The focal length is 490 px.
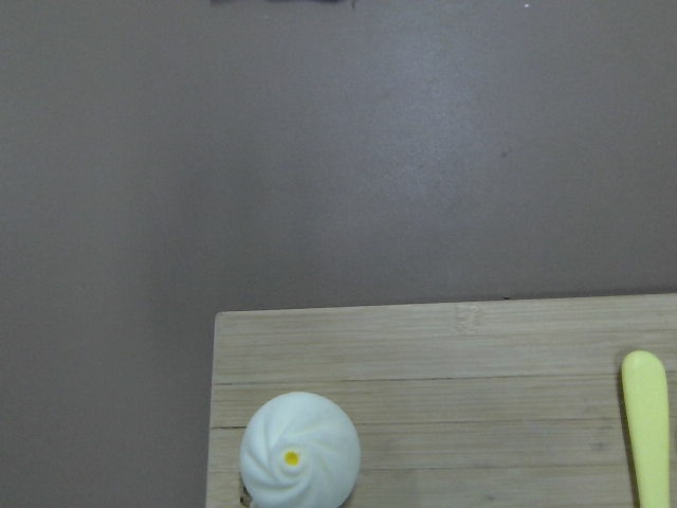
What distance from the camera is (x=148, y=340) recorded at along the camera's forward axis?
0.301 meters

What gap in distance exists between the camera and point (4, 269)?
32.0 centimetres

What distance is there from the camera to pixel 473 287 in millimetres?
298

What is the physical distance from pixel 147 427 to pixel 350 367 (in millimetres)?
125

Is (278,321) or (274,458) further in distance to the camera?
(278,321)

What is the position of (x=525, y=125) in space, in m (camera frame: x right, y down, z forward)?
(0.125, -0.085, 0.329)

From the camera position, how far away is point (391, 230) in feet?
1.026

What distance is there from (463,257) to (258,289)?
0.130 m

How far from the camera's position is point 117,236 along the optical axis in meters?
0.323

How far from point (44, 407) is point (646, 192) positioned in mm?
395

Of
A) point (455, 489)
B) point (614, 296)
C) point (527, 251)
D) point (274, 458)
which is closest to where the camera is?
point (274, 458)

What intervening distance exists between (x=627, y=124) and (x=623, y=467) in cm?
21.4

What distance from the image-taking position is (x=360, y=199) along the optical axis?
1.051 ft

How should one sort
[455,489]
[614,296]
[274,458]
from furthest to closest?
[614,296] > [455,489] > [274,458]

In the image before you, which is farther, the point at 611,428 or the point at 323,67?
the point at 323,67

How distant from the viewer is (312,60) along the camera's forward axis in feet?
1.163

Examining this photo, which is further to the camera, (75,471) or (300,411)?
(75,471)

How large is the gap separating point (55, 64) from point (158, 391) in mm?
260

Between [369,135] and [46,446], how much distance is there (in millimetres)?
277

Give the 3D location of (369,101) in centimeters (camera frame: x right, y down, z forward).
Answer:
(2.1, -10.6, 34.2)

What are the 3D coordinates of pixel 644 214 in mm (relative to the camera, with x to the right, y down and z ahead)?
(191, -24, 306)

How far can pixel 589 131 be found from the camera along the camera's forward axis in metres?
0.325

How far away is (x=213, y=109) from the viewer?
0.347m
